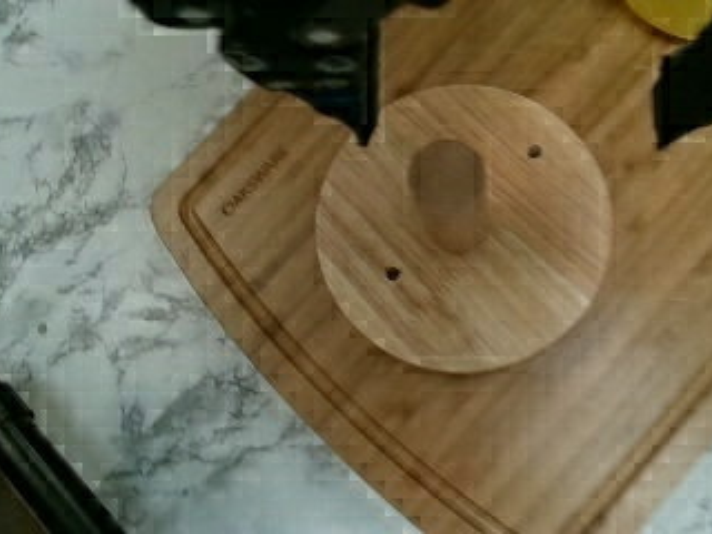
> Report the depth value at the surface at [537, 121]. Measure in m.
0.331 meters
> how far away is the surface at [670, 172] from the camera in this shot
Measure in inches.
13.3 inches
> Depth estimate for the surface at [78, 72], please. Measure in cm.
44.4 centimeters
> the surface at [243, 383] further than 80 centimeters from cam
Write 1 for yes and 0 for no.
0
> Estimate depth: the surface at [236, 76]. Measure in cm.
41.9 centimeters
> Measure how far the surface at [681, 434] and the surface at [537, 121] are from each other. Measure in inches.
6.4 inches
